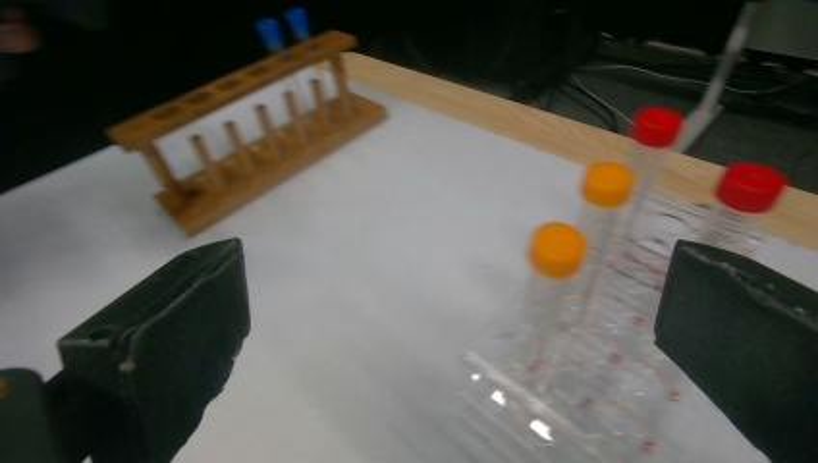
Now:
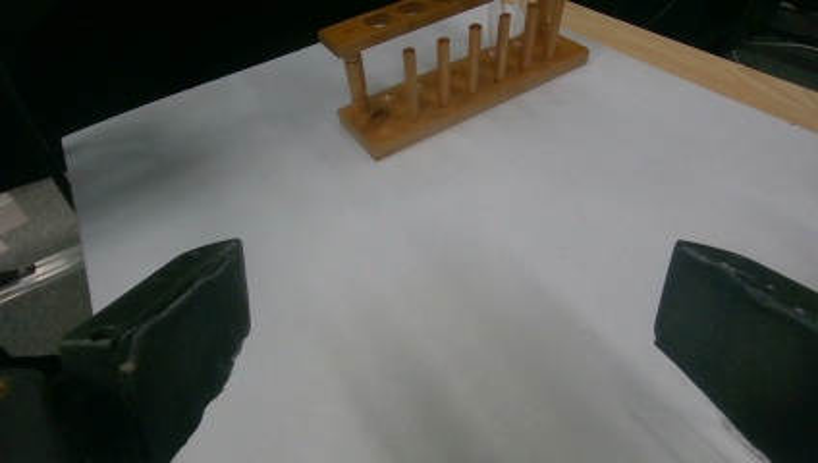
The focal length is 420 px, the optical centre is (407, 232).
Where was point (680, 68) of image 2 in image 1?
[470, 111]
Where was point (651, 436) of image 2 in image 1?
[406, 444]
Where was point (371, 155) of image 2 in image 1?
[186, 232]
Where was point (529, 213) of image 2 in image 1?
[324, 263]
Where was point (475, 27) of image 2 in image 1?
[259, 108]
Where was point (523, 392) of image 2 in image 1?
[303, 431]
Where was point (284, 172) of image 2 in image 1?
[98, 264]
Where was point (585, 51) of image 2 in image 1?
[382, 108]
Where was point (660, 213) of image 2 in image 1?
[433, 243]
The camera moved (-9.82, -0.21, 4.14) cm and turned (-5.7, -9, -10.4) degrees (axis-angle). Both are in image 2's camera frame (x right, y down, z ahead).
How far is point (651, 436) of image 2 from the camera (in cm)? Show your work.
Match in image 1: (406, 444)
Lens distortion: small
Corrected for the turn = (406, 444) rotated by (5.7, 9, 10.4) degrees = (437, 397)
Parallax in x = 437 - 651 = -214 px
Pixels from centre = 437 - 407 = 30 px
Depth = (focal length * move right - pixels from centre * move ahead) / parallax = (420 * (-9.82) - 30 * 4.14) / (-214) = (-4124.4 - 124.2) / (-214) = -4248.6 / (-214) = 19.9 cm
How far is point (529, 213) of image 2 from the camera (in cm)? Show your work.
Match in image 1: (324, 263)
Lens distortion: small
Corrected for the turn = (324, 263) rotated by (5.7, 9, 10.4) degrees = (390, 212)
Parallax in x = 390 - 529 = -139 px
Pixels from centre = 390 - 407 = -17 px
Depth = (focal length * move right - pixels from centre * move ahead) / parallax = (420 * (-9.82) - (-17) * 4.14) / (-139) = (-4124.4 - (-70.38)) / (-139) = -4054.02 / (-139) = 29.2 cm
